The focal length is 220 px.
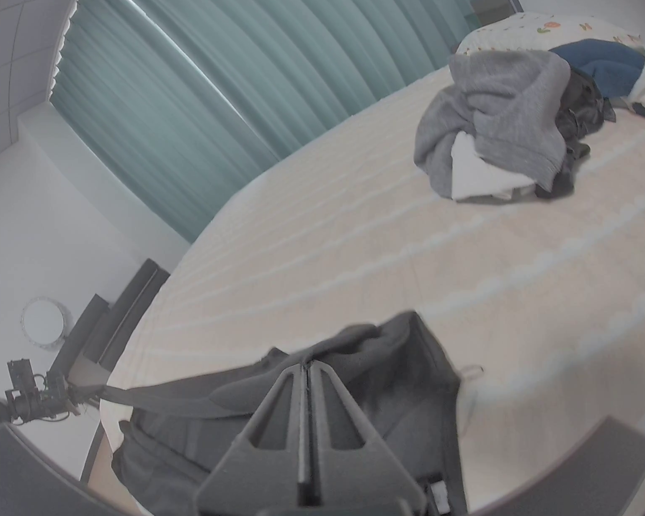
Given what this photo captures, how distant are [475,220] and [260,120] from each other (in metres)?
1.516

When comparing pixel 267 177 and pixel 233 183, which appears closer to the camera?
pixel 267 177

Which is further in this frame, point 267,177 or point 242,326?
point 267,177

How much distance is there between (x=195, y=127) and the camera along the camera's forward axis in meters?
1.335

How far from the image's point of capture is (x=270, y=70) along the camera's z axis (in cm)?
103.7

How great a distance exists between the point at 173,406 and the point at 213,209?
2.033 meters

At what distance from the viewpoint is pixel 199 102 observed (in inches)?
46.81

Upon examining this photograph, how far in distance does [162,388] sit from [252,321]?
224mm

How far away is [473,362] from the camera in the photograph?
13.1 cm

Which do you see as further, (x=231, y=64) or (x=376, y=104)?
(x=231, y=64)

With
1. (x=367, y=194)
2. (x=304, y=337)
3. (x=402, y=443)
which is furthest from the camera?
(x=367, y=194)

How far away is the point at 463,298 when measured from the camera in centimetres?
16.6

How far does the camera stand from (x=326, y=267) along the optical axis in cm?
30.1

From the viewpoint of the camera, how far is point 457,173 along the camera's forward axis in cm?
21.7

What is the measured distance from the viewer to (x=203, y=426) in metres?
0.202

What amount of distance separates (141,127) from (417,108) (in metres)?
2.082

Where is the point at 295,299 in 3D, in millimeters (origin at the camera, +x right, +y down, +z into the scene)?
(-36, 57, 292)

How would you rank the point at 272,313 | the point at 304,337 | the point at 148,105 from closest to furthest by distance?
the point at 304,337 < the point at 272,313 < the point at 148,105

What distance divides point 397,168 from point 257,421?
40.2 centimetres

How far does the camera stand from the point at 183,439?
0.197m

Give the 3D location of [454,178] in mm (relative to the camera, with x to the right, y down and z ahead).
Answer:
(152, -89, 220)

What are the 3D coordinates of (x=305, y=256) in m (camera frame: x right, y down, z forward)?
(-0.026, -0.002, 0.347)

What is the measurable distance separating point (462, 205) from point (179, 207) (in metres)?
2.459
